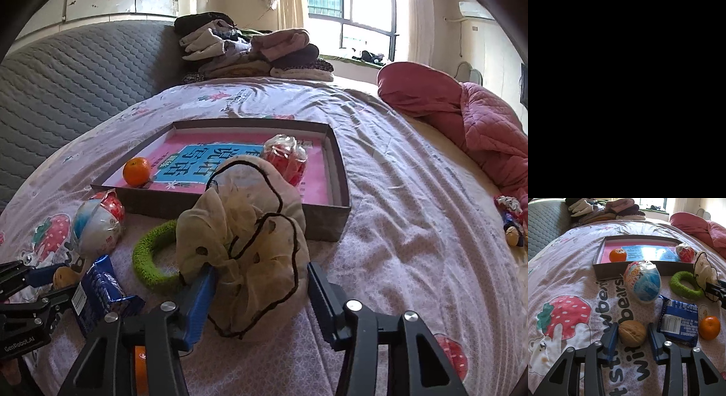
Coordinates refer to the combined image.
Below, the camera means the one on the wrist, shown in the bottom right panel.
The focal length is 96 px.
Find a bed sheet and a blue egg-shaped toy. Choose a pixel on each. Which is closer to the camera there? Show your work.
Bed sheet: pixel (558, 271), depth ≈ 19.3 cm
Blue egg-shaped toy: pixel (643, 282), depth ≈ 11.2 cm
Depths: 11.2 < 19.3
Closer: blue egg-shaped toy
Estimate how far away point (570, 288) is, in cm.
16.3
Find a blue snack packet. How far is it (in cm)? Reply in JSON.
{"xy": [679, 322], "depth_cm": 10.9}
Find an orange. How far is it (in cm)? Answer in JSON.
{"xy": [618, 255], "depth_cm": 18.7}
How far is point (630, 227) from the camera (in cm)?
48.6
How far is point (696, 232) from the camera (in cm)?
56.1
